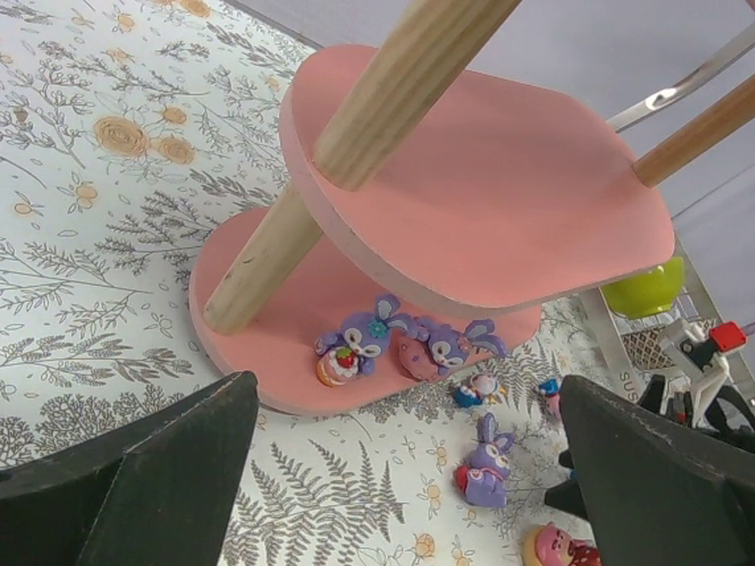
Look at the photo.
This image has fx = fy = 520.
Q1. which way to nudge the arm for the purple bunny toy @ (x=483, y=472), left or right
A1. right

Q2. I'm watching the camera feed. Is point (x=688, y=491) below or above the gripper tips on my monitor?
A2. below

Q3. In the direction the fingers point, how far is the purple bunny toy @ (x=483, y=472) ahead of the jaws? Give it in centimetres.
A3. roughly 10.0 centimetres

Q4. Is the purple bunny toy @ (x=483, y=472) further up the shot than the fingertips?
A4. no

